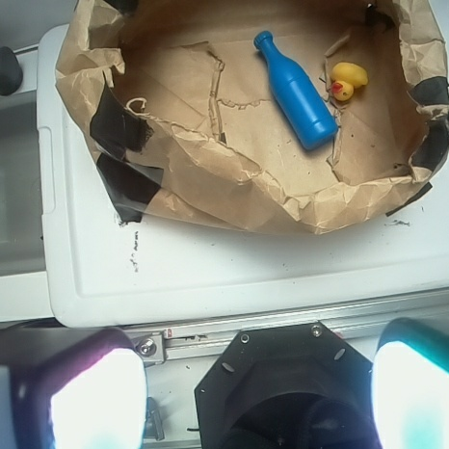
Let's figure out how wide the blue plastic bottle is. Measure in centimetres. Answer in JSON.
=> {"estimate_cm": 3.4}
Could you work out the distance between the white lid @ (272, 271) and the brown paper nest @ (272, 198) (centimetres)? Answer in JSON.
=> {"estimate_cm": 11.6}
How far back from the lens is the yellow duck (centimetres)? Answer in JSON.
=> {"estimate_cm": 27.4}
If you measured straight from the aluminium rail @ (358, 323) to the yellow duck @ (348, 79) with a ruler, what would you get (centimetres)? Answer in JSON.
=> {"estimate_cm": 21.6}
